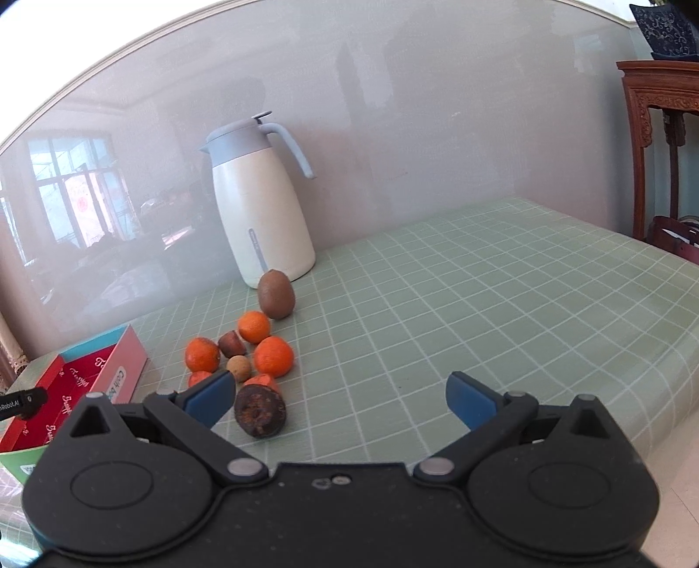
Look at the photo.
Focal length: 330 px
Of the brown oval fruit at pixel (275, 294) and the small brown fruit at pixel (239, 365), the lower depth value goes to the small brown fruit.
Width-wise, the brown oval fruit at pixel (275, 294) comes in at 4.5 cm.
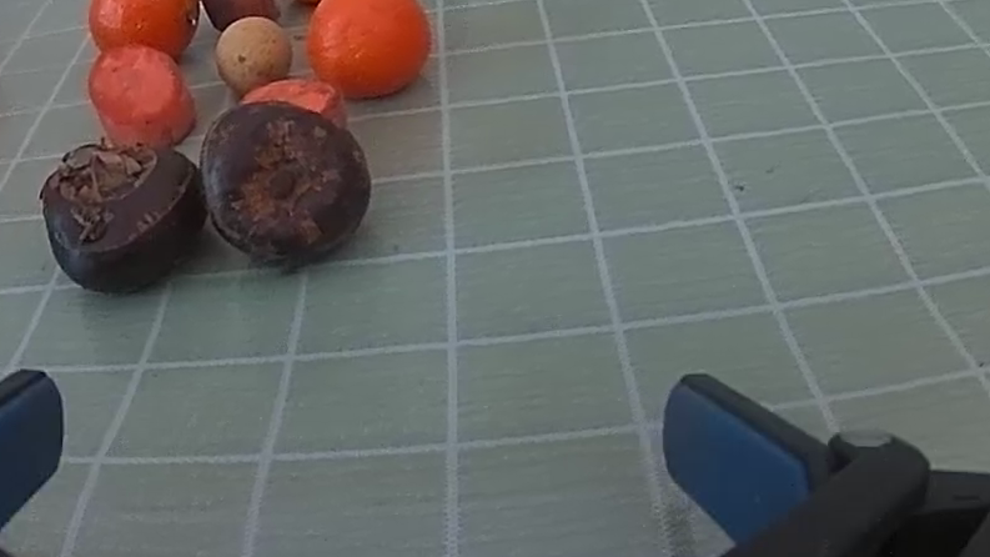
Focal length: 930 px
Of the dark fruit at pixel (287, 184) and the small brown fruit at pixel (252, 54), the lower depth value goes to the dark fruit.
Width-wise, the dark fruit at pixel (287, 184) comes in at 4.2 cm.
